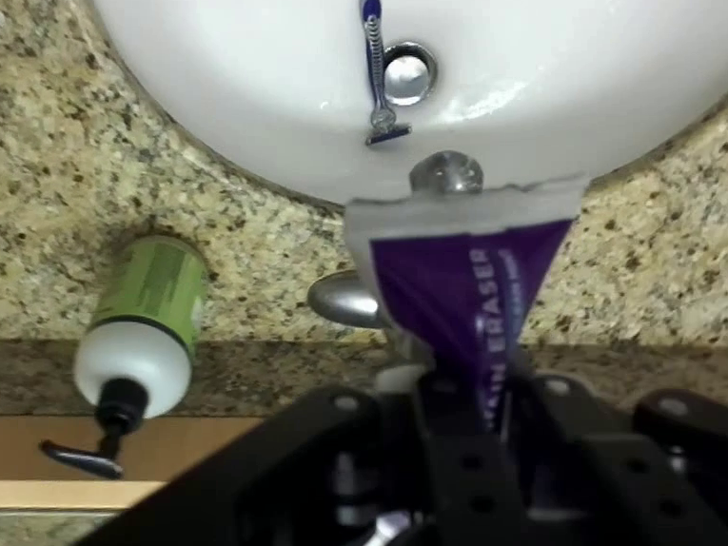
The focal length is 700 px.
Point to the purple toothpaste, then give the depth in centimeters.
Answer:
[472,284], 12.9 centimeters

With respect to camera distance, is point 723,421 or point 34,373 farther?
point 34,373

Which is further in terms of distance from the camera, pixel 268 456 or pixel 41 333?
pixel 41 333

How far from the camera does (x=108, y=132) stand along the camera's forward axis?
436 mm

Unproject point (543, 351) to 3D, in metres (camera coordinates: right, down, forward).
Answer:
(0.137, 0.060, 0.538)

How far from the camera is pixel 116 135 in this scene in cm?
43.7

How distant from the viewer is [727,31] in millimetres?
431

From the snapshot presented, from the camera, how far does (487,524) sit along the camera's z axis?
85 mm

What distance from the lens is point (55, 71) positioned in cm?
41.3

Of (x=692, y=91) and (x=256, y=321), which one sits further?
(x=256, y=321)

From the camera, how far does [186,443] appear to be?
1.464 feet

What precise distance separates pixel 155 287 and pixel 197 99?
0.123m

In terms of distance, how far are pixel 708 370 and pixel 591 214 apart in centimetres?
15.9

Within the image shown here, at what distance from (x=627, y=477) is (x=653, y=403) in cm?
3.2

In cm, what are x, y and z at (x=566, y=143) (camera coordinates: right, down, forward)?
(13.8, -8.9, 48.4)

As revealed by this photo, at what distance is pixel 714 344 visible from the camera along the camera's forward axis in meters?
0.547

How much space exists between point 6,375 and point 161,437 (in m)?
0.144

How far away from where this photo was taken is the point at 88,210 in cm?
46.7
